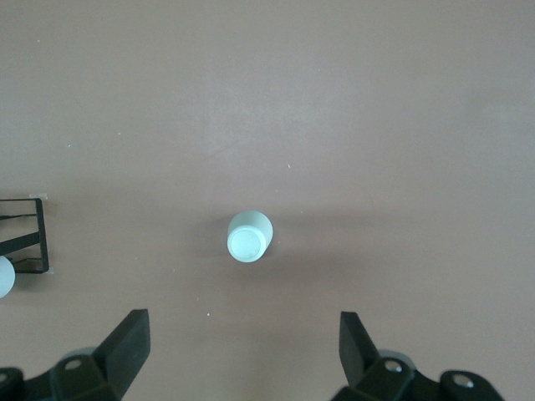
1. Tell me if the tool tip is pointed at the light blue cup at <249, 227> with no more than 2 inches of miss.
Yes.
